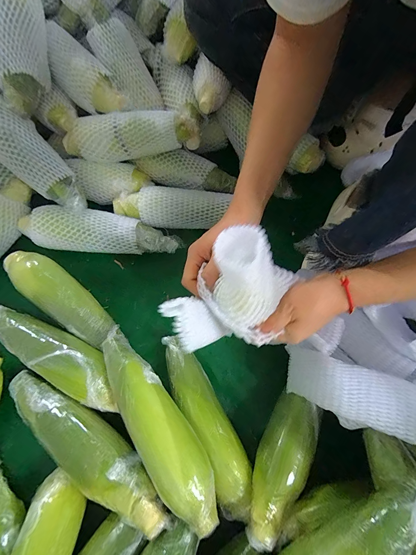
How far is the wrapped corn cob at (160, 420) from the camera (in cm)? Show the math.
Opposite edges: (111, 329), (211, 534)
Real size ≈ 27.5 cm
Size in pixels = √((211 − 111)² + (534 − 329)²) = 228 px
Focal length ≈ 270 px
Distance from the camera = focal length × real size ÷ size in pixels = 270 × 27.5 ÷ 228 = 32.6 cm
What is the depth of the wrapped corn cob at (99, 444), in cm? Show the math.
Opposite edges: (20, 372), (161, 531)
Real size ≈ 26.5 cm
Size in pixels = √((161 − 20)² + (531 − 372)²) = 213 px
Distance from the camera = focal length × real size ÷ size in pixels = 270 × 26.5 ÷ 213 = 33.6 cm
